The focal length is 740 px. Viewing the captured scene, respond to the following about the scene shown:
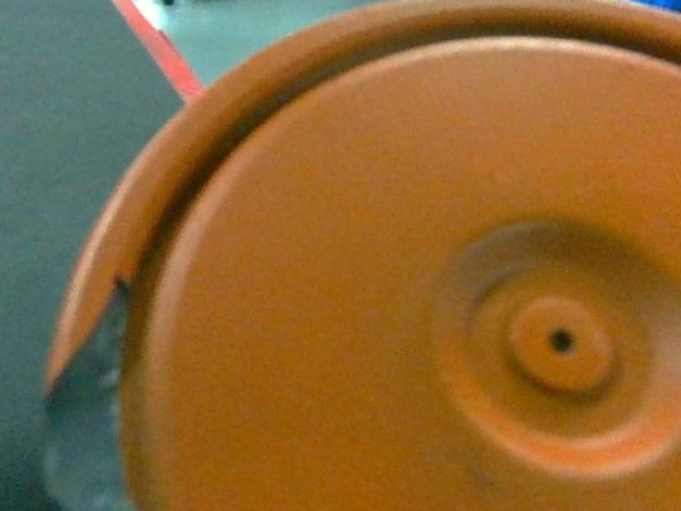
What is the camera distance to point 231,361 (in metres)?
0.084

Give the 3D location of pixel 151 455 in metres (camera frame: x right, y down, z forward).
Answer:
(-0.021, 0.022, 0.081)

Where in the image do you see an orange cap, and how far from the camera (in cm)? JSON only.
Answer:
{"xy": [524, 365], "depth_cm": 8.7}

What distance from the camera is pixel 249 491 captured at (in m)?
0.080

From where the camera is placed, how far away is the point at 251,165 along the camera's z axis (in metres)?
0.089

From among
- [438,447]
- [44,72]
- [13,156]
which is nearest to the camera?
[438,447]

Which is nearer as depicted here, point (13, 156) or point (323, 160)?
point (323, 160)

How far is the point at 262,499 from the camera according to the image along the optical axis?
8.0cm

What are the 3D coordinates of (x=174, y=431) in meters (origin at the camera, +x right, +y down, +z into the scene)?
(-0.018, 0.019, 0.081)

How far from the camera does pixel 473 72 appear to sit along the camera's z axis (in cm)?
9.0

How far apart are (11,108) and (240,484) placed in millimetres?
749

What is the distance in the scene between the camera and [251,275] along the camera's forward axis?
0.086m

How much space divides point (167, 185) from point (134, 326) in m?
0.018

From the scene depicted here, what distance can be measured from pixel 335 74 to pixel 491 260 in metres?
0.031

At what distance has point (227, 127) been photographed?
0.094 meters

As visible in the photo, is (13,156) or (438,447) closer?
(438,447)

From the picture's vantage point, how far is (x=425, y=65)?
0.090 m

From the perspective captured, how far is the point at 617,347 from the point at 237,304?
4.5 cm
